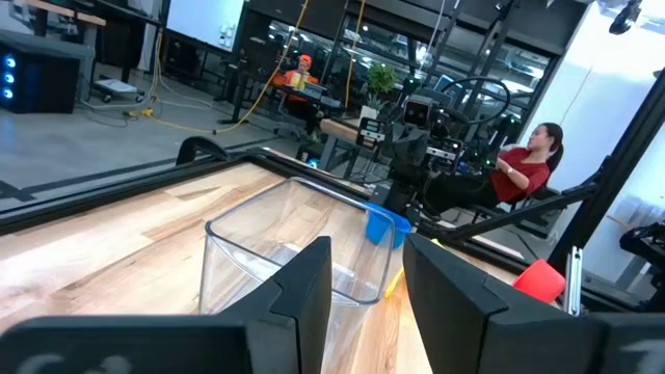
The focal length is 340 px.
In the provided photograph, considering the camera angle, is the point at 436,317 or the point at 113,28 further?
the point at 113,28

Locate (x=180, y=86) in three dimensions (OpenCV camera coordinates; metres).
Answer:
(-1.881, -1.252, 4.049)

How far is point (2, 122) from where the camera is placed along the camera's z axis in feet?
7.634

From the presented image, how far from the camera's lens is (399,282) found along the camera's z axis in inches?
20.10

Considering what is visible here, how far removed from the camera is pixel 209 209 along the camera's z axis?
520 millimetres

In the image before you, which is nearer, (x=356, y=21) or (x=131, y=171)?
(x=131, y=171)

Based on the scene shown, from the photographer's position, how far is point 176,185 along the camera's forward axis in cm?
55.1

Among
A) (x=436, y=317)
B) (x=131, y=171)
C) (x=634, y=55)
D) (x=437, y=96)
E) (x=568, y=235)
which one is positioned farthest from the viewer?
(x=634, y=55)

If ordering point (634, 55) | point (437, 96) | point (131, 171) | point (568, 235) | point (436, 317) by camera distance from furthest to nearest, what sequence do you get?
point (634, 55), point (131, 171), point (568, 235), point (437, 96), point (436, 317)

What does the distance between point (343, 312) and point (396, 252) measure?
36.0 cm

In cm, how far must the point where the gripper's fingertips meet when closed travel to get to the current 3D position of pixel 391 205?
65.1

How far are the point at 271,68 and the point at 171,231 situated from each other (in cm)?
350.9

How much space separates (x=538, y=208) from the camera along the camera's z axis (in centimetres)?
67.0

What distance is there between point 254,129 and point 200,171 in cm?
336.9

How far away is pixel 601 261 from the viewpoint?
11.202 ft

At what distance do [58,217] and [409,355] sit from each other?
1.386ft

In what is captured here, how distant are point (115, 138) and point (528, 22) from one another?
417.1 cm

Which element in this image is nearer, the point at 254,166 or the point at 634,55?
the point at 254,166

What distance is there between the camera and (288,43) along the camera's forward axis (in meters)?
3.663

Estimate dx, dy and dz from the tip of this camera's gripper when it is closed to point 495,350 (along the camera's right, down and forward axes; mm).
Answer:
(16, 8, -54)

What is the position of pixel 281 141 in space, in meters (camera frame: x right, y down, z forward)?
(-0.588, -0.521, 3.626)

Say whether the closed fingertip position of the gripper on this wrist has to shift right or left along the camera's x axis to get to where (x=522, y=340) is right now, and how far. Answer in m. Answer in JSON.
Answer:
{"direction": "right", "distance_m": 0.017}

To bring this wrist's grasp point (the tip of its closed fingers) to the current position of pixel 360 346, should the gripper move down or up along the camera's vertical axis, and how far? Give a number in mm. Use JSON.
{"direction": "down", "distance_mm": 148}

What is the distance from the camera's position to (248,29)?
148.96 inches

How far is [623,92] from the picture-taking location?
3460mm

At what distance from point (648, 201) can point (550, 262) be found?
10.461 ft

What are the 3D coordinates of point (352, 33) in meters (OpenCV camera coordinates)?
(0.192, -1.764, 3.780)
